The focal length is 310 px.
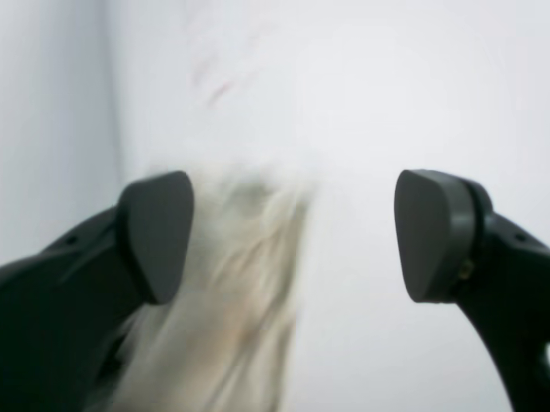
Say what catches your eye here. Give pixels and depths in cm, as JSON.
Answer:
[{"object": "T-shirt", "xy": [227, 298], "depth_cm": 32.4}]

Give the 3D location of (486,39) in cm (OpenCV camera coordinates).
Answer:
(14.5, -11.5, 20.1)

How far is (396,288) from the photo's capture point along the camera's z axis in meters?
0.236

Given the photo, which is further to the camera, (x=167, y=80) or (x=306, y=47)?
(x=167, y=80)

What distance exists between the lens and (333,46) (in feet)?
0.867

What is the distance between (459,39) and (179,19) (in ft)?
0.973

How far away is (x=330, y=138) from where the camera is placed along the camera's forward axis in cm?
27.3

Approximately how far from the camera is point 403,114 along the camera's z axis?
0.779ft

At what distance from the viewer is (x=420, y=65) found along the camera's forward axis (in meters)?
0.229

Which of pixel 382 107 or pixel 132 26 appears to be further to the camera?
pixel 132 26

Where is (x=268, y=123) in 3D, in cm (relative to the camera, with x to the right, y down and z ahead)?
(-0.5, -7.8, 29.7)

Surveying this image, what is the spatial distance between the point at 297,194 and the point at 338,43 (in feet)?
0.448

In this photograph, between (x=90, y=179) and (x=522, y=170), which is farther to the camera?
(x=90, y=179)

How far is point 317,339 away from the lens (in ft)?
0.910

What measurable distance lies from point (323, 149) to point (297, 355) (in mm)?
194

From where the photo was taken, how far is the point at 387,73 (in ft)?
0.802

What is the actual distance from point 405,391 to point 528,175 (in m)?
0.181

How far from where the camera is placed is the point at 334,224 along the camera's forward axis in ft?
0.893
